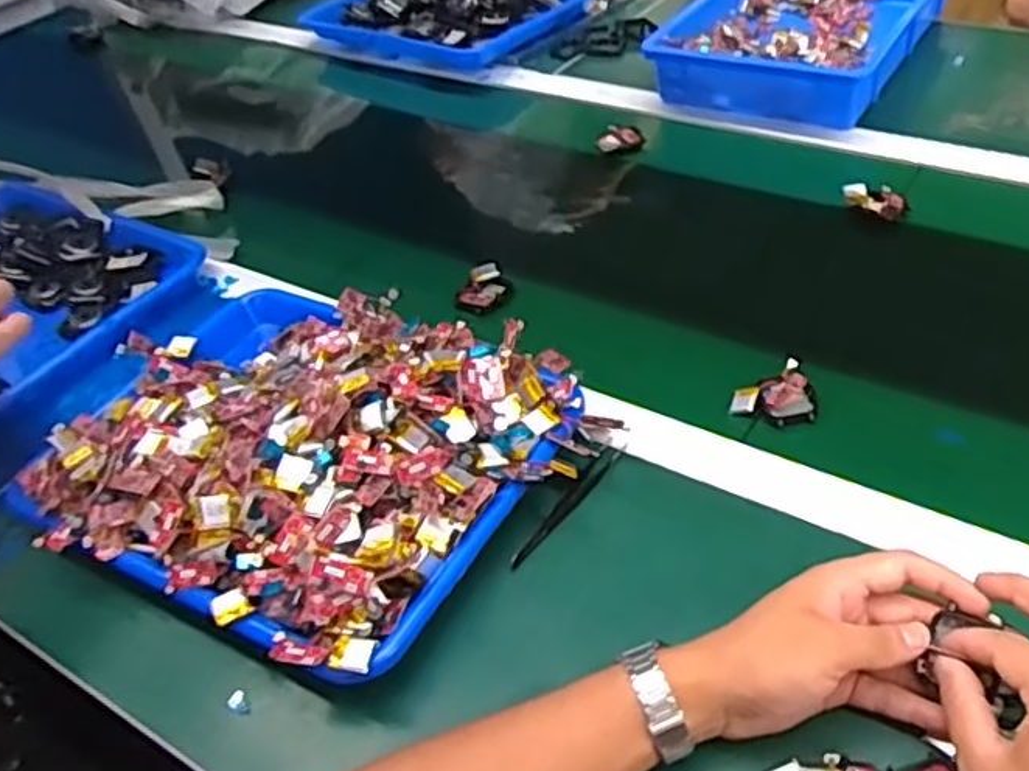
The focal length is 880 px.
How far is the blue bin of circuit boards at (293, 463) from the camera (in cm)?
58.5
